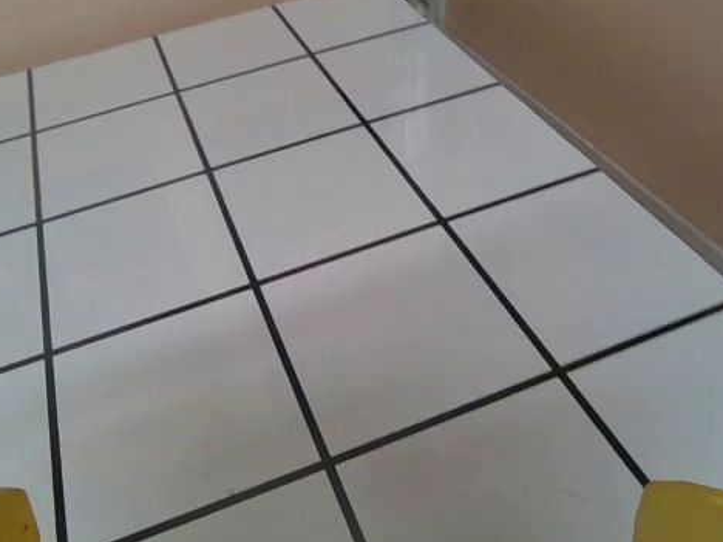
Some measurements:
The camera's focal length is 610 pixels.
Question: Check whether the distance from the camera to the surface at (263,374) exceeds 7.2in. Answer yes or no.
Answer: Yes

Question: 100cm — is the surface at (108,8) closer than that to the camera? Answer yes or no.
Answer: Yes

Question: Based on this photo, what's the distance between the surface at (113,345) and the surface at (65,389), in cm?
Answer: Looks like 2.8cm.

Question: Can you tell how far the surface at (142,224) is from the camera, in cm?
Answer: Somewhere near 32.6cm.

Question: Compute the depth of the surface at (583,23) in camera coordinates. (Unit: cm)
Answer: Depth: 39.7cm.

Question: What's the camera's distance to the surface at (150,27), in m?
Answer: 0.495m.

